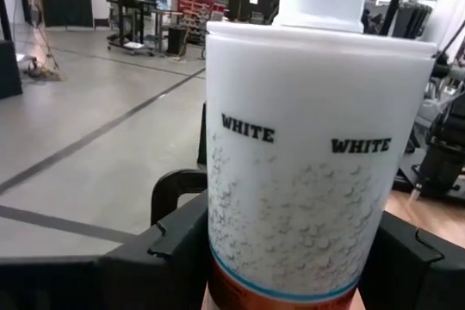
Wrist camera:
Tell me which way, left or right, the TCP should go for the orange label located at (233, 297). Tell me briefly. For the orange label located at (233, 297), it's left.
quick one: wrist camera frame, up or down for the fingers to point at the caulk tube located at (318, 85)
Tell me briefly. Head up to aim at the caulk tube located at (318, 85).
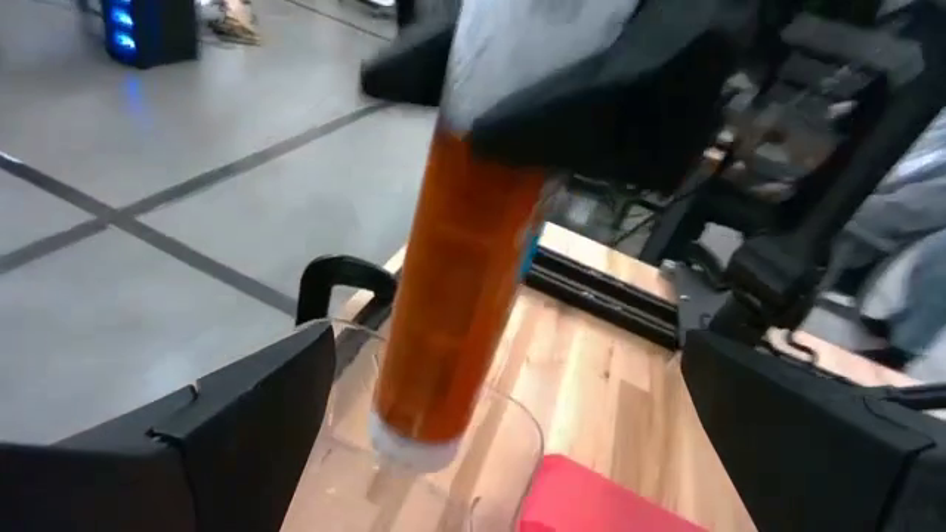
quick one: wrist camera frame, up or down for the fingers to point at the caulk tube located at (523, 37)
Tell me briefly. Head up to aim at the caulk tube located at (523, 37).
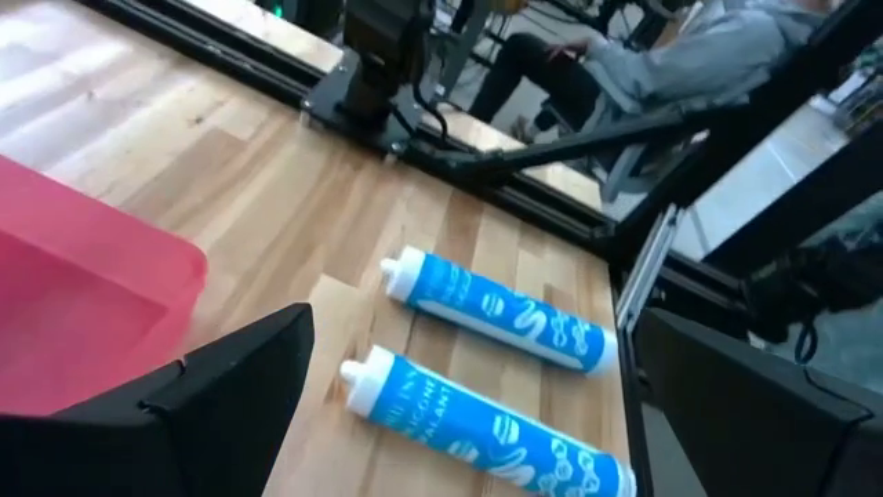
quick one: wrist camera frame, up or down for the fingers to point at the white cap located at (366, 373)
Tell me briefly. Head down to aim at the white cap located at (366, 373).
